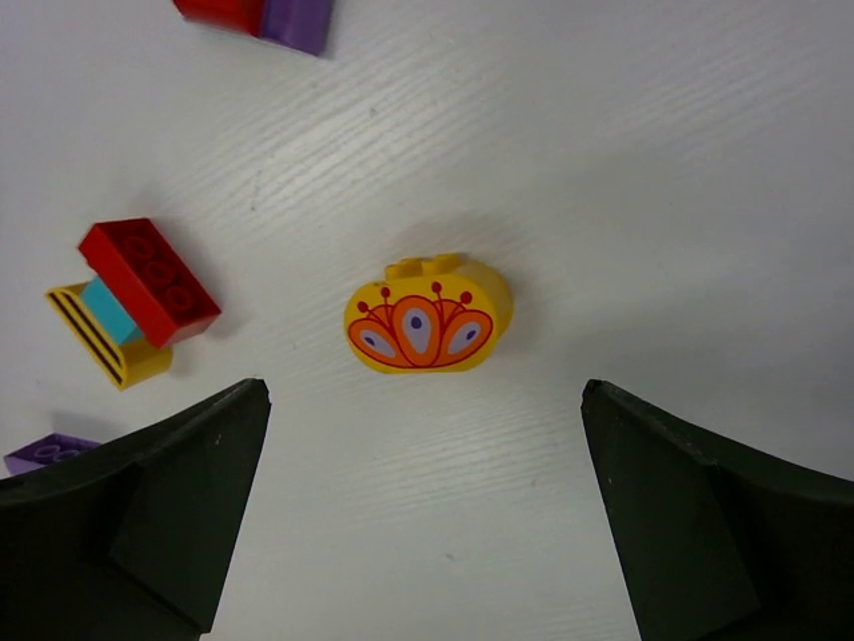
For the purple brick at (x=295, y=23) to switch to the other side of the gripper, must it move right or left in the camera's view?
=> right
Which side of the purple brick at (x=295, y=23), left or right from the camera's view, is farther from the small teal brick at (x=96, y=297) for a hand to reach in?
=> right
If the small teal brick at (x=96, y=297) were dragged vertically to the bottom of the photo, would the bottom-left quarter contain it?
=> yes
